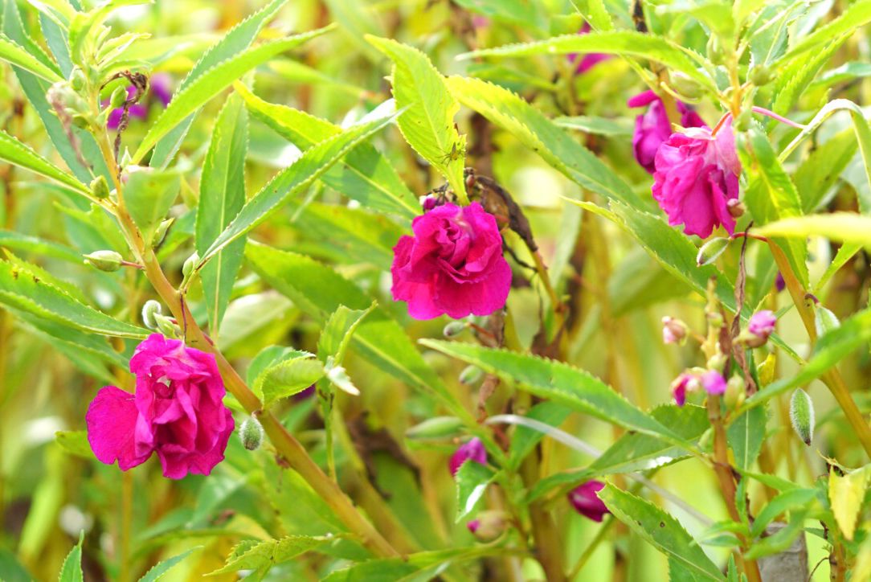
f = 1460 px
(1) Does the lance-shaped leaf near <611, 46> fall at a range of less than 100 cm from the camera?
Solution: Yes
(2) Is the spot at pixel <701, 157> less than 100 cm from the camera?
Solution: Yes
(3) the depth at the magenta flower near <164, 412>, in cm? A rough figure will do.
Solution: 43 cm
